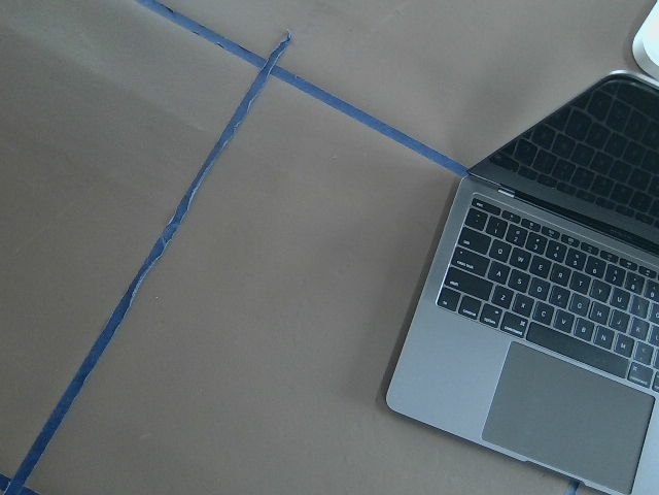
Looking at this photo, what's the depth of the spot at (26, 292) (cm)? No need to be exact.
38 cm
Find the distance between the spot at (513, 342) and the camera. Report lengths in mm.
409 mm
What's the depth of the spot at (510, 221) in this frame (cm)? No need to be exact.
43 cm
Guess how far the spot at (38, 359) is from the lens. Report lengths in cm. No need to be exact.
37 cm
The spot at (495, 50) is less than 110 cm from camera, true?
yes
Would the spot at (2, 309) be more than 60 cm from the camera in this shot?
no
